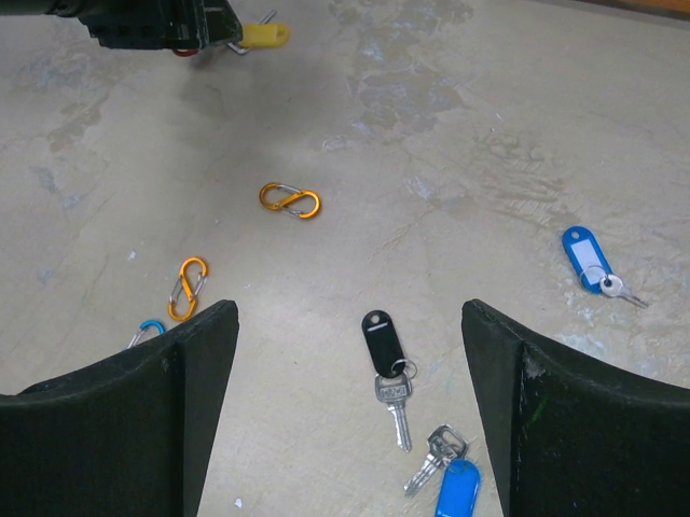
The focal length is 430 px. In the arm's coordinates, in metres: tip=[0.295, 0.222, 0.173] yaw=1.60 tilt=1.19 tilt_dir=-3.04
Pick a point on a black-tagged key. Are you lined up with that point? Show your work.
Black-tagged key: at (382, 337)
Where the gripper would land if lowered vertically: (392, 347)
Offset right in the picture ≈ -0.007 m
Offset up in the picture ≈ 0.007 m
Picture right, in the arm's axes = (cos(yaw), sin(yaw)) = (cos(1.60), sin(1.60)) = (-0.029, 1.000)
Picture up, in the arm's axes = (-sin(yaw), cos(yaw)) = (-1.000, -0.029)
Move = offset right × picture right + offset up × picture up = -0.007 × (-0.029, 1.000) + 0.007 × (-1.000, -0.029) = (-0.007, -0.007) m
New position = tip + move = (0.295, 0.222) + (-0.007, -0.007) = (0.288, 0.215) m
Distance to move = √((-0.007)² + (-0.007)²) = 0.010 m
Lined up (within 0.02 m)? 0.010 < 0.02, so yes
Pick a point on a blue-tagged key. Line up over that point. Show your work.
Blue-tagged key: at (458, 490)
Where the gripper would land if lowered vertically: (392, 347)
Offset right in the picture ≈ 0.039 m
Offset up in the picture ≈ -0.091 m
Picture right, in the arm's axes = (cos(yaw), sin(yaw)) = (cos(1.60), sin(1.60)) = (-0.029, 1.000)
Picture up, in the arm's axes = (-sin(yaw), cos(yaw)) = (-1.000, -0.029)
Move = offset right × picture right + offset up × picture up = 0.039 × (-0.029, 1.000) + (-0.091) × (-1.000, -0.029) = (0.090, 0.042) m
New position = tip + move = (0.295, 0.222) + (0.090, 0.042) = (0.385, 0.264) m
Distance to move = √(0.090² + 0.042²) = 0.099 m
Lined up before moving (within 0.02 m)? 0.099 ≥ 0.02, so no
